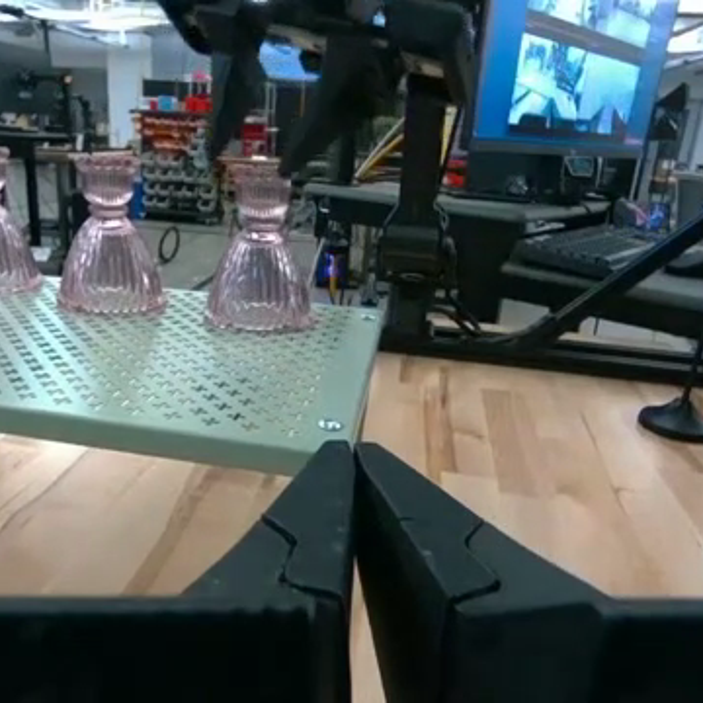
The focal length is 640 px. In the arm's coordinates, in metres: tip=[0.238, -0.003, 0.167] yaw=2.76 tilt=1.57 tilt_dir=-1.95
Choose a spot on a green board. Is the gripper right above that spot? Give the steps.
Green board: at (57, 362)
Where the gripper would land: (334, 701)
Error right in the image ≈ -0.120 m
Error up in the image ≈ 0.175 m
Image right, in the arm's axes = (cos(yaw), sin(yaw)) = (cos(2.76), sin(2.76)) = (-0.928, 0.372)
Image up, in the arm's axes = (-sin(yaw), cos(yaw)) = (-0.372, -0.928)
Move = error right * image right + error up * image up = -0.120 * (-0.928, 0.372) + 0.175 * (-0.372, -0.928) = (0.046, -0.207) m
Target = tip + move = (0.238, -0.003) + (0.046, -0.207) = (0.284, -0.210) m
Length of the move = sqrt(0.046^2 + (-0.207)^2) = 0.212 m
Lined up (within 0.02 m)? 0.212 >= 0.02, so no
